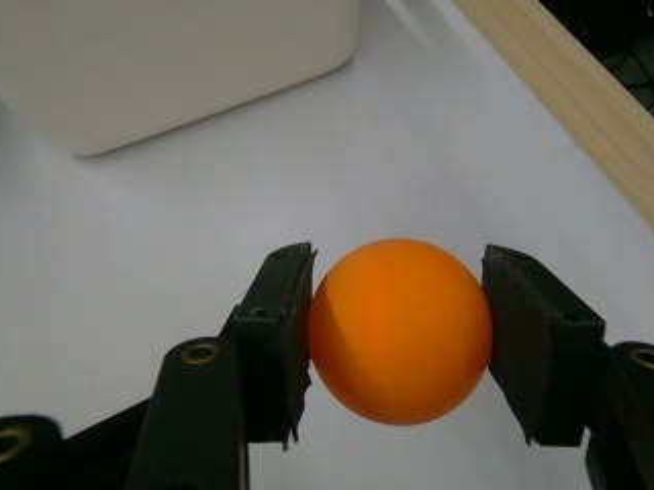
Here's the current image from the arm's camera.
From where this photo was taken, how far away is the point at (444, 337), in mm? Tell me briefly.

From where the picture was taken, the point at (444, 337) is about 83 millimetres away.

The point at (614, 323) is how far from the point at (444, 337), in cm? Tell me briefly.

The distance of the point at (444, 337) from the point at (614, 323) is about 24.9 centimetres.

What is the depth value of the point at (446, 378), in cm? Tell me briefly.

Relative to the camera, the point at (446, 378) sits at a depth of 8.2 centimetres.

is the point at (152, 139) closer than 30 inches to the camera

Yes.

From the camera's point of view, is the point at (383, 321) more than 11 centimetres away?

No.

